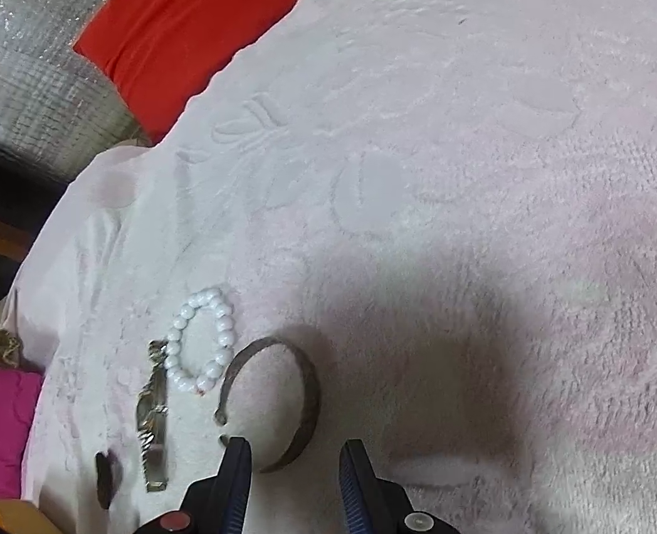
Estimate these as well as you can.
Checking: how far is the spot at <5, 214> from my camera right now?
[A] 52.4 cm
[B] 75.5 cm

B

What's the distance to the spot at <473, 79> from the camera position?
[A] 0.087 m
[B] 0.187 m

B

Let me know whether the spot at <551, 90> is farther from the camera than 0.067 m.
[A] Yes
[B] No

A

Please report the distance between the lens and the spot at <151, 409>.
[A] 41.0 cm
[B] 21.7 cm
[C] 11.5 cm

B

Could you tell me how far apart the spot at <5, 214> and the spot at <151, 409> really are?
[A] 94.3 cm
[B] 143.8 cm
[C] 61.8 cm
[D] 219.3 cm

A

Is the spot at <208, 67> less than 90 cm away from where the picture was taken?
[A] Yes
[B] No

A

